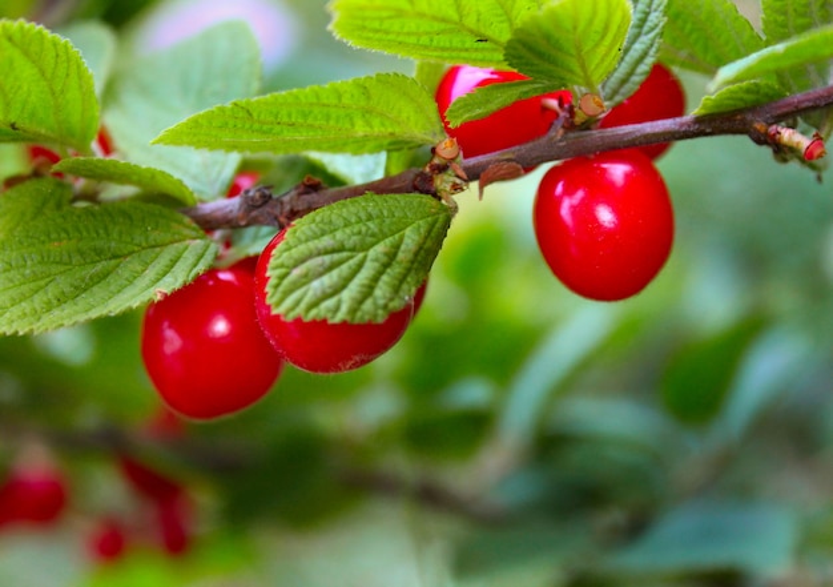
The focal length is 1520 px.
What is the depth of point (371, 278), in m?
0.12
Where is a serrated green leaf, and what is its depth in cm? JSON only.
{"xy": [320, 119], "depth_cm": 12.8}
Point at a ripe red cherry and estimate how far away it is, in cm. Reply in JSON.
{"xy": [324, 333], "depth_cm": 13.0}
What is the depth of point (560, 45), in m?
0.12
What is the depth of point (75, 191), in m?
0.15
